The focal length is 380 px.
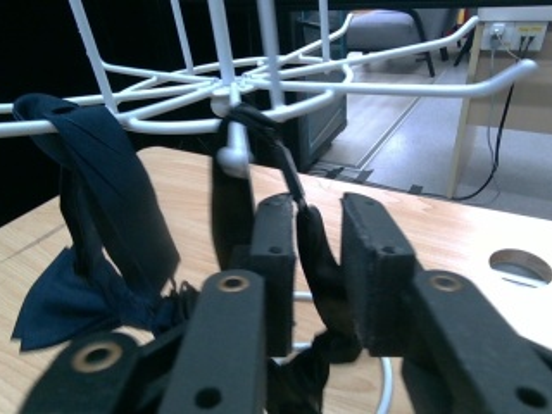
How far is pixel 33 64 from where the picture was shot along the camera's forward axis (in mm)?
862

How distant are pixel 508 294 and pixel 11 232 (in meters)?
0.53

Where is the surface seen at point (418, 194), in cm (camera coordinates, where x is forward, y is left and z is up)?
(158.0, -60.7, 5.5)

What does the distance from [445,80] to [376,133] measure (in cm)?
109.9

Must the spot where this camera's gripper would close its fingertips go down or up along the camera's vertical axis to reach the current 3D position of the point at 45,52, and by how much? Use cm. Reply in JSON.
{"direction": "up", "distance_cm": 36.4}

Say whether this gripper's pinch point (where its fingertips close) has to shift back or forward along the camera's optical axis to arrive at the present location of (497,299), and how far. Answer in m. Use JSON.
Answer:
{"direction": "forward", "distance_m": 0.184}

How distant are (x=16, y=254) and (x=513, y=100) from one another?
137.6cm

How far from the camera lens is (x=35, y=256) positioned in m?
0.41

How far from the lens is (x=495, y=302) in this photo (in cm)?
29.4

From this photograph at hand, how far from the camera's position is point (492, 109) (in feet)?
4.09

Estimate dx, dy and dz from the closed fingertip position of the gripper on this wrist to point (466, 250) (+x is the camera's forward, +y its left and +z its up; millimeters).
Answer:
(234, -167, -35)

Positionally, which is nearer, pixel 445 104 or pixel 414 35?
pixel 445 104

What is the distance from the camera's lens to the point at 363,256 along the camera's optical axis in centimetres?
8.0

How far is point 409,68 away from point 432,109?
0.99 m

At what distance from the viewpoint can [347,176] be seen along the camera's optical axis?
176.7cm

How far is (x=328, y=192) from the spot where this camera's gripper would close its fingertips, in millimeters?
347

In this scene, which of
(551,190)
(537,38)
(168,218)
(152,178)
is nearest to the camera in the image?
(168,218)

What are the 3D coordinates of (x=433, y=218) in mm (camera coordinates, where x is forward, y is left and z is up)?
(393, -168, -12)

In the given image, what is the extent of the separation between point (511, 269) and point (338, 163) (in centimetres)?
159.5

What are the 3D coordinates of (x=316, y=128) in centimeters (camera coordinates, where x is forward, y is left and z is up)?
(175.6, -19.1, 36.8)

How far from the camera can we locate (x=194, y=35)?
118.3cm

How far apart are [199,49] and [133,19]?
212 millimetres

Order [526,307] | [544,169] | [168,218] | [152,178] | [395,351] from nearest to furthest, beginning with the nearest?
[395,351], [526,307], [168,218], [152,178], [544,169]

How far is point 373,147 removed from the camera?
1995mm

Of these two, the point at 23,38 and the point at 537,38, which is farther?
the point at 537,38

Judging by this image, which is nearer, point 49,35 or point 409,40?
point 49,35

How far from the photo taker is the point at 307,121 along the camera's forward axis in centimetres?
162.4
